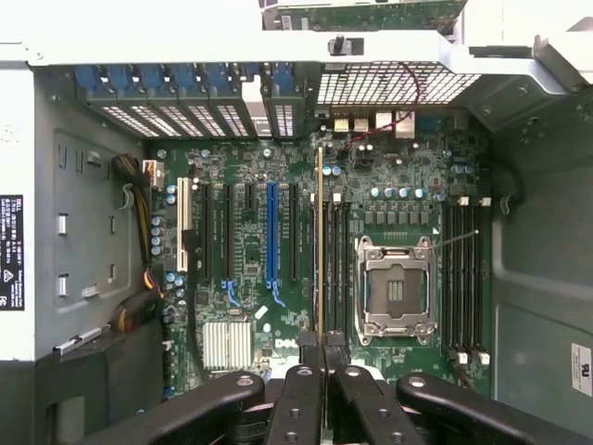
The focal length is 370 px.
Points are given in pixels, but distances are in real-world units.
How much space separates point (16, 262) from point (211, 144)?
19.2cm

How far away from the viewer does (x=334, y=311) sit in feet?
1.12

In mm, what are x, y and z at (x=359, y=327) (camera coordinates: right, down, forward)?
(60, 94, 341)

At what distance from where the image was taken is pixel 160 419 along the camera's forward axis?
81 millimetres

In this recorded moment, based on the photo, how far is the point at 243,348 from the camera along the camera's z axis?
1.106 ft

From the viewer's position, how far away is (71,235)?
236 millimetres

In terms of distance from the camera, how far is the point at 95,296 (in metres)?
0.26

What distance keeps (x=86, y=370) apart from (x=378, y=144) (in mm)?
293

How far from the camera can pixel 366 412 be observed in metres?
0.08

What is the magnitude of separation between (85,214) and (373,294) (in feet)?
0.81

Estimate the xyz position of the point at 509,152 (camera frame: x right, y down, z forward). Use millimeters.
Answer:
(188, -66, 317)

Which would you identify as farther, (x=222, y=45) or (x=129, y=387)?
(x=129, y=387)

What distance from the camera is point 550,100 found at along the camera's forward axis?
0.22 m

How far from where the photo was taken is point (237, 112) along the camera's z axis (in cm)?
26.8

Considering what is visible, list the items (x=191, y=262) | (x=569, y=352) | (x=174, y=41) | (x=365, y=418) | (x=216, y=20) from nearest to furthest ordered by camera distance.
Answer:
(x=365, y=418), (x=174, y=41), (x=569, y=352), (x=191, y=262), (x=216, y=20)

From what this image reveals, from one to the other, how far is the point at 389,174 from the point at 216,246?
0.582 feet

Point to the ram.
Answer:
(320, 233)

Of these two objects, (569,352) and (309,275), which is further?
(309,275)

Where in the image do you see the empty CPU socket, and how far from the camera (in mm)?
(397, 288), 342 mm
